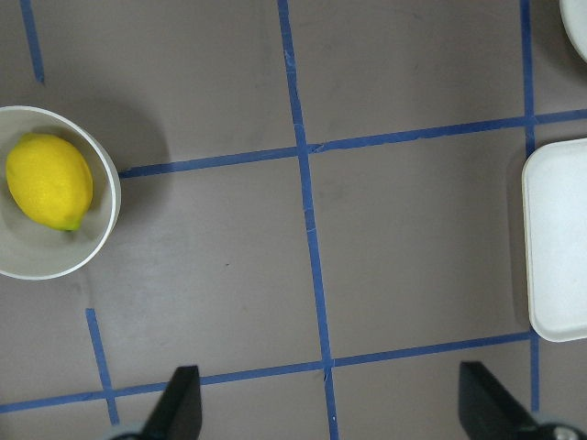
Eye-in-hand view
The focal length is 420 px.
**How far is the bowl at (35, 251) from the fingertips, broken down into sideways, up-down and forward-back? A rough figure will do. Write numbers in words.**
left by twenty-six centimetres, up by zero centimetres, forward by twenty-five centimetres

